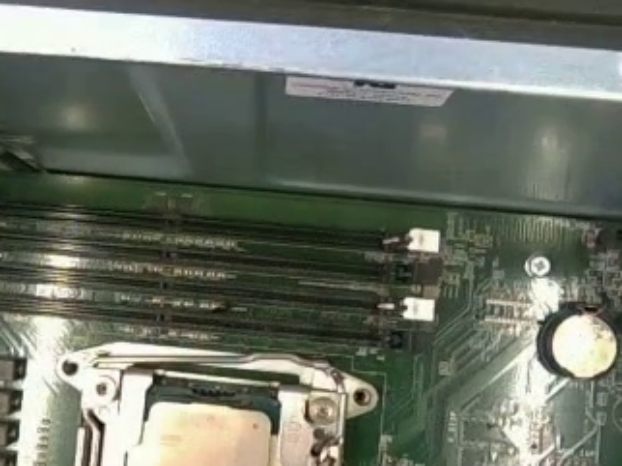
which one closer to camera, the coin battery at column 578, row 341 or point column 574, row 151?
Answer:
point column 574, row 151
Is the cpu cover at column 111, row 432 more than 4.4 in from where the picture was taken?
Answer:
yes
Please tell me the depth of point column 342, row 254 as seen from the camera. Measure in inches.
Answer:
9.8 in
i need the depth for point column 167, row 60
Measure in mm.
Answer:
101 mm
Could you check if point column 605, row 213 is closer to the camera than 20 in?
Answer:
yes
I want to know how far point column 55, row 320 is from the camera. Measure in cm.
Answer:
24.1 cm
